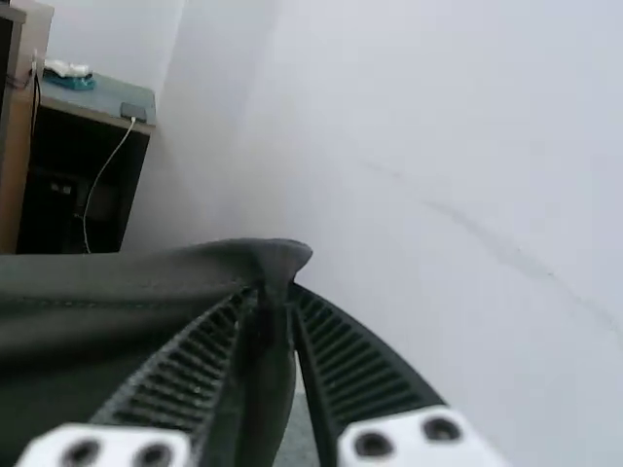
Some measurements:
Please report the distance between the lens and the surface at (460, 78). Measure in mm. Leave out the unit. 550
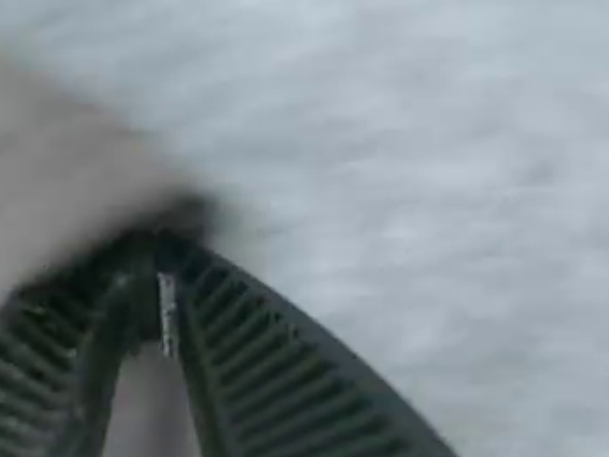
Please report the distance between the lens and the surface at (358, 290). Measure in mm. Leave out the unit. 160
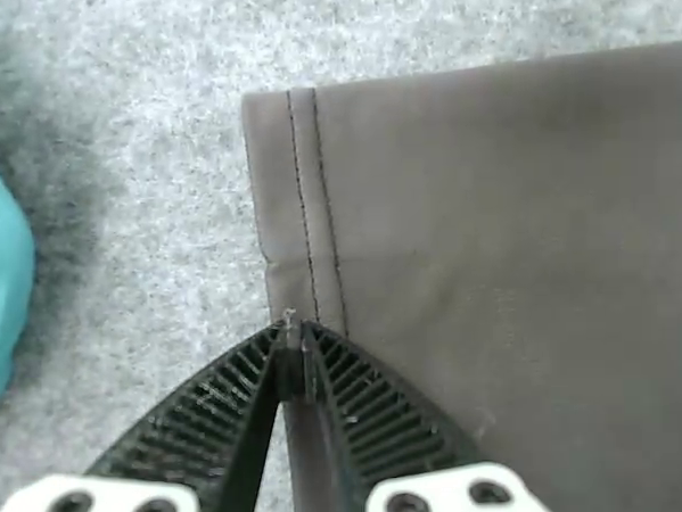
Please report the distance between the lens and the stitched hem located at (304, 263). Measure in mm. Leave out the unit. 129
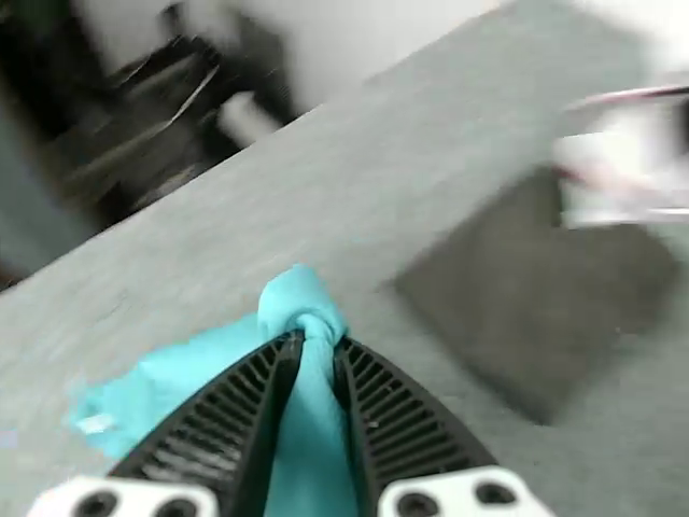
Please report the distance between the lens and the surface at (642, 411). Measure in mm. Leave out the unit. 336
